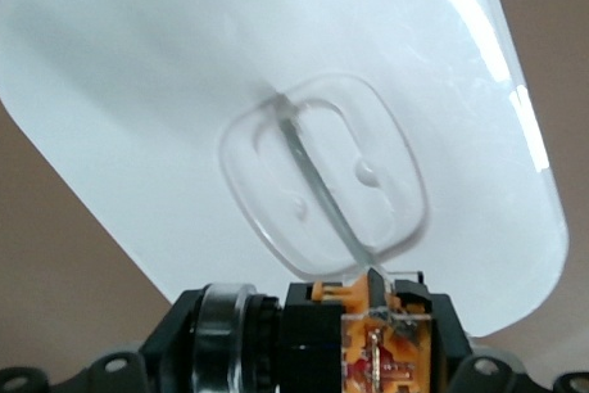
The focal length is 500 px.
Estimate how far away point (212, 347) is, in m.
0.128
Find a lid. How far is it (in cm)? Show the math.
Location: (279, 107)
Opposite edges: (64, 180), (510, 40)
Apparent size = √((510 - 64)² + (180 - 40)²) = 467 px
Actual size ≈ 23.7 cm
Distance = focal length · actual size / apparent size = 500 · 23.7 / 467 = 25.4 cm
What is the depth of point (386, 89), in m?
0.255
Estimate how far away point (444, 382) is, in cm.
12.5
